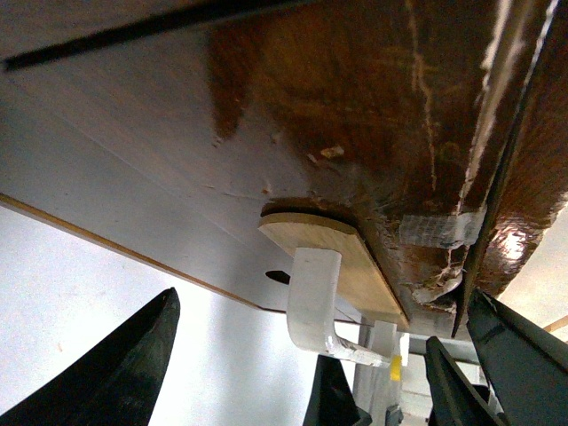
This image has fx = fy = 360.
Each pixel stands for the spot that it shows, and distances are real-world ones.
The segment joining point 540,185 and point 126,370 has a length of 3.4 inches.
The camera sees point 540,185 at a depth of 2.3 inches.
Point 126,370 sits 2.9 inches from the camera.
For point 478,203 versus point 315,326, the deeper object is point 315,326.
